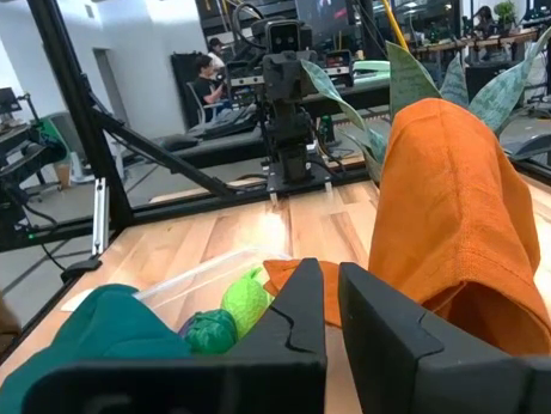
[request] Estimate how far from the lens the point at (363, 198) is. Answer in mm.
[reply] Estimated at 670 mm.
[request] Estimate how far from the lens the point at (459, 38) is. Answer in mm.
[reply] Estimated at 4001 mm.
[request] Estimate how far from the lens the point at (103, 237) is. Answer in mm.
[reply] Estimated at 724 mm.
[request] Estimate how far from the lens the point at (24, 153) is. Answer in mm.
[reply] Estimated at 875 mm.
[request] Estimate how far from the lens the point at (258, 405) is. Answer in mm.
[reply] Estimated at 37 mm.
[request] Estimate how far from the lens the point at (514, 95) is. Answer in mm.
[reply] Estimated at 278 mm.
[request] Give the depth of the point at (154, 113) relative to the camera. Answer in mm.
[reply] The point at (154, 113) sits about 4889 mm away.
